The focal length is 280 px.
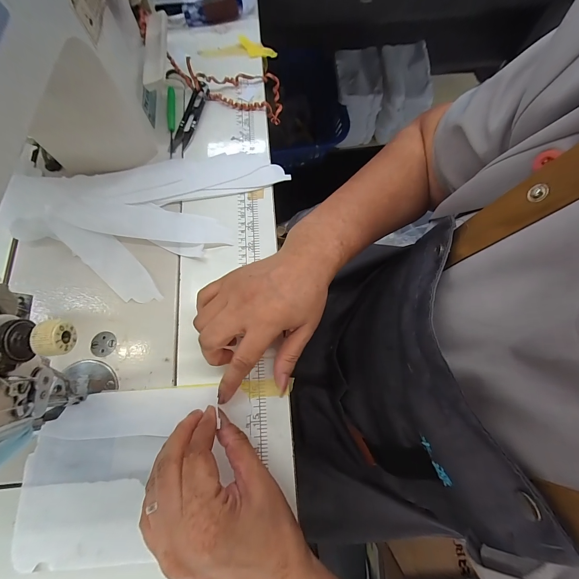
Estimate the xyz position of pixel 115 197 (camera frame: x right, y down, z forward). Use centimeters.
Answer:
(-19.5, -10.4, 31.1)

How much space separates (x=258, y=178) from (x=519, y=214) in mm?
253

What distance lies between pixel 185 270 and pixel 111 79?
0.604ft

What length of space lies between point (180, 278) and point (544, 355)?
306 millimetres

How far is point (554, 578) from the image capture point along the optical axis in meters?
0.15

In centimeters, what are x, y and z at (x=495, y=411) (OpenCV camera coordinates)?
(13.2, 7.8, 17.8)

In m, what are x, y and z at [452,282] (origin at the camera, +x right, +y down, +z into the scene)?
(0.122, -0.005, 0.207)

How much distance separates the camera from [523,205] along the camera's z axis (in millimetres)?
178

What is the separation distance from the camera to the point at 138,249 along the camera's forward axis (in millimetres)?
306

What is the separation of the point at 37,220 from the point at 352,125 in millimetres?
867

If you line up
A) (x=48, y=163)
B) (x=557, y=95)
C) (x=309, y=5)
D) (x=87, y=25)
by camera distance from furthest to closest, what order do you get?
(x=309, y=5) → (x=48, y=163) → (x=87, y=25) → (x=557, y=95)

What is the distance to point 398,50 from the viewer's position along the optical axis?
85.0 centimetres

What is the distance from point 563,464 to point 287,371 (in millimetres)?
179

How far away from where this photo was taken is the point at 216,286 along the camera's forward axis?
0.835 ft

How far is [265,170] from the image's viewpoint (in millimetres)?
333

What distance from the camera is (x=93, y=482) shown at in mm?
239

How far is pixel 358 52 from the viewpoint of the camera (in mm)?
847

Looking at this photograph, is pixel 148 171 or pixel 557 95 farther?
pixel 148 171

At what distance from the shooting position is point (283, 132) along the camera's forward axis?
35.82 inches

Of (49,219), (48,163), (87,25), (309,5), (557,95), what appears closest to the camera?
(557,95)

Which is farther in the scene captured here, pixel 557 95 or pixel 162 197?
pixel 162 197

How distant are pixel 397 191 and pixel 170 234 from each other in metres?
0.25

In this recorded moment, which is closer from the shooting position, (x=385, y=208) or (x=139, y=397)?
(x=139, y=397)
